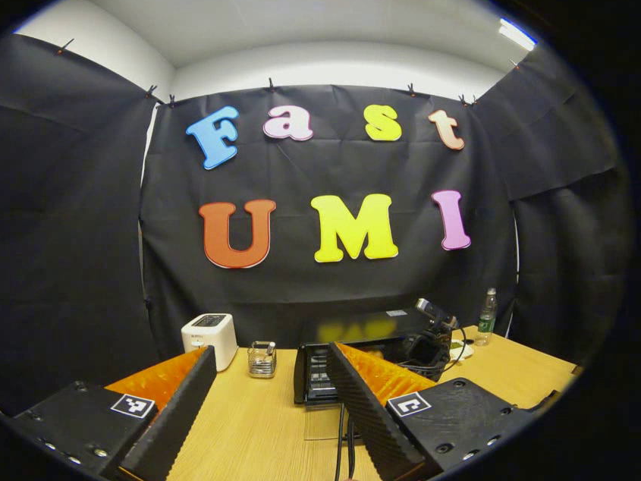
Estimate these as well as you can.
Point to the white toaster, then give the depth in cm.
[210, 334], 50.7 centimeters
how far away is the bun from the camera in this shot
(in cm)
bun not visible
